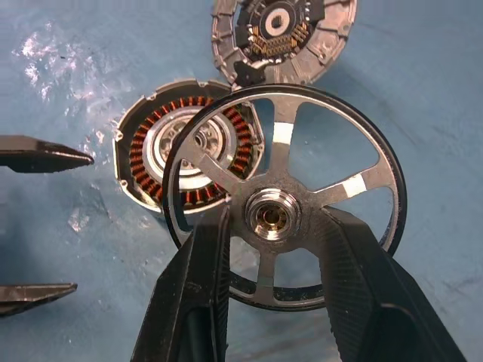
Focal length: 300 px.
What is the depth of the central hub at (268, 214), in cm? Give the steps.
True span ≈ 1.8 cm
Edge pixels: (245, 214), (299, 214)
Span in pixels = 299 - 245 = 54 px
Distance from the camera = focal length * true span / span in pixels = 300 * 1.8 / 54 = 10.0 cm
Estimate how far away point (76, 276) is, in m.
0.201
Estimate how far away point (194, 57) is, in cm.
25.9
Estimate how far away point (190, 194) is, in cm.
17.5
